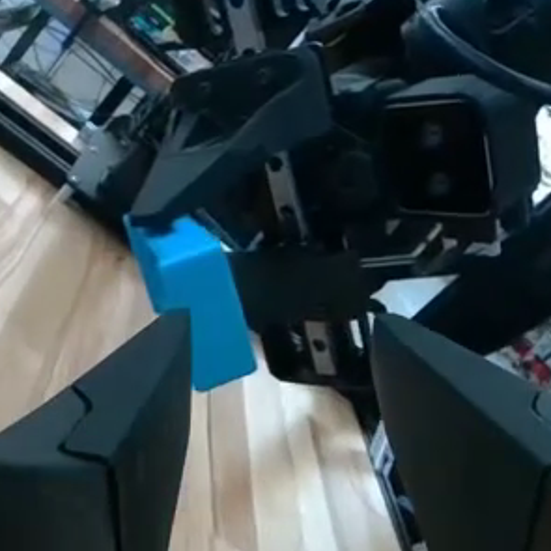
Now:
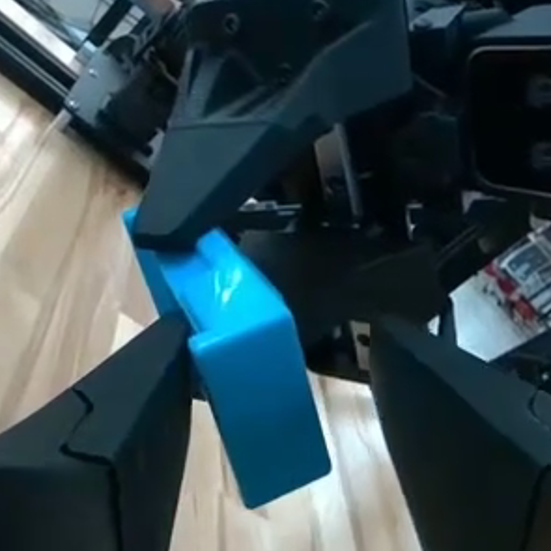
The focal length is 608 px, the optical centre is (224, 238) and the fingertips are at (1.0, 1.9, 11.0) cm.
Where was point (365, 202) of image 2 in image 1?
[310, 225]
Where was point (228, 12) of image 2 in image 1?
[202, 81]
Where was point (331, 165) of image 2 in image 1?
[282, 196]
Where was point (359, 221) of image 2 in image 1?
[306, 239]
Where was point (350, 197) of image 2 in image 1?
[297, 220]
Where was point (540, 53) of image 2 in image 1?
[426, 107]
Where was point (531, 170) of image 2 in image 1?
[430, 196]
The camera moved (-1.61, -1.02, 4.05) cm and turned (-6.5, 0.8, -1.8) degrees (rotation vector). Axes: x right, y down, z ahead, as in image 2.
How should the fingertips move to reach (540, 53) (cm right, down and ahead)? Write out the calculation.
In image 1: (426, 107)
Lens distortion: small
Without the rotation = (426, 107) rotated by (6.5, -0.8, 1.8) degrees = (428, 40)
Shift in x = 428 - 540 = -112 px
Pixels from centre = 428 - 224 = 204 px
Depth = (focal length · move right - pixels from centre · move ahead) / shift = (608 · (-1.61) - 204 · 4.05) / (-112) = (-978.88 - 826.2) / (-112) = -1805.08 / (-112) = 16.1 cm
Right of the camera ≈ 8.5 cm
Down from the camera ≈ -5.0 cm
Offset = (right, down, depth) - fingertips = (8.5, -5.0, 16.1) - (1.0, 1.9, 11.0) = (7.5, -6.9, 5.1) cm
Between the fingers? no
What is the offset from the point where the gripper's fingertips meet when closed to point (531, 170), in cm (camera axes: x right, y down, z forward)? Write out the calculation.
In image 1: (430, 196)
Lens distortion: small
Without the rotation = (430, 196) rotated by (6.5, -0.8, 1.8) degrees = (426, 133)
Shift in x = 426 - 531 = -105 px
Pixels from centre = 426 - 224 = 202 px
Depth = (focal length · move right - pixels from centre · move ahead) / shift = (608 · (-1.61) - 202 · 4.05) / (-105) = (-978.88 - 818.1) / (-105) = -1796.98 / (-105) = 17.1 cm
Right of the camera = (x - centre x) · depth / focal length = (531 - 224) · 17.1 / 608 = 8.6 cm
Down from the camera = (y - centre y) · depth / focal length = (170 - 238) · 17.1 / 608 = -1.9 cm
Offset = (right, down, depth) - fingertips = (8.6, -1.9, 17.1) - (1.0, 1.9, 11.0) = (7.6, -3.8, 6.1) cm
Between the fingers? no
